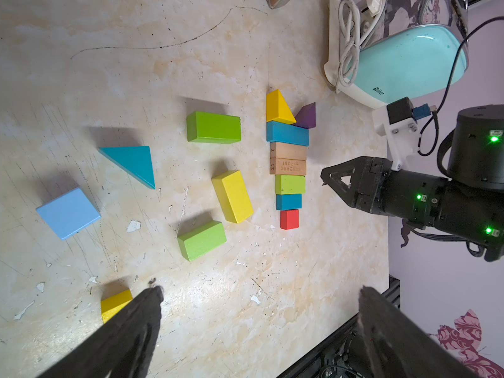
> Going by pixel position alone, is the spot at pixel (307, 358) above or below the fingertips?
below
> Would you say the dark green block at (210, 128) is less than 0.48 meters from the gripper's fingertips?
yes
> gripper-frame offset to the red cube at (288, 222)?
right: 0.055 meters, down: 0.127 meters, forward: 0.221 meters
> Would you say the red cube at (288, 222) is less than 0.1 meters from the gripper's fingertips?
no
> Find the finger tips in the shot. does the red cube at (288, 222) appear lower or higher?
higher
